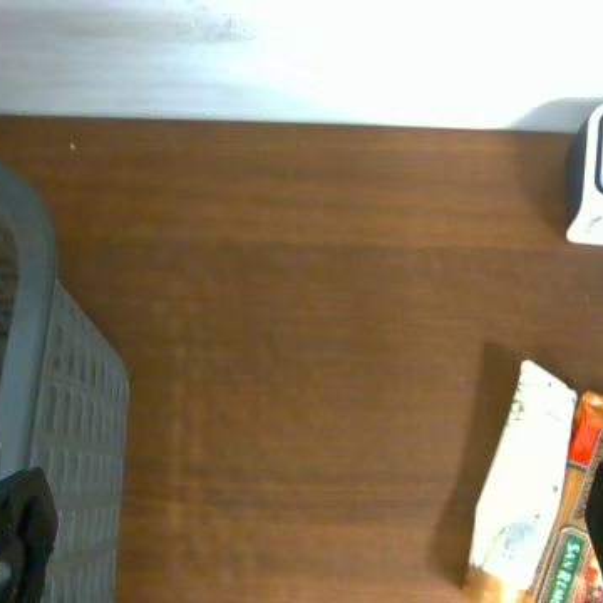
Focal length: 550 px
### Is 200 millimetres more than the distance from the fingertips to the packet at (518, 503)?
no

